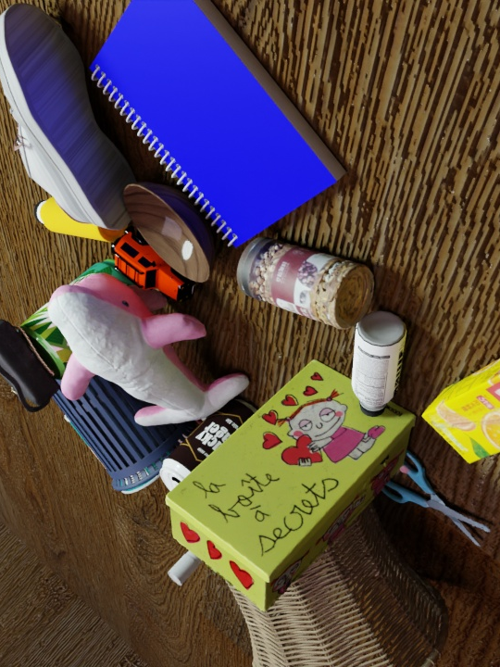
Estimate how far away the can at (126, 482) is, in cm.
126.7
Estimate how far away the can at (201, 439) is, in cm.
100.5
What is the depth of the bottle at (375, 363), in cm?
74.4
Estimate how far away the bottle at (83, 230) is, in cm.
97.0
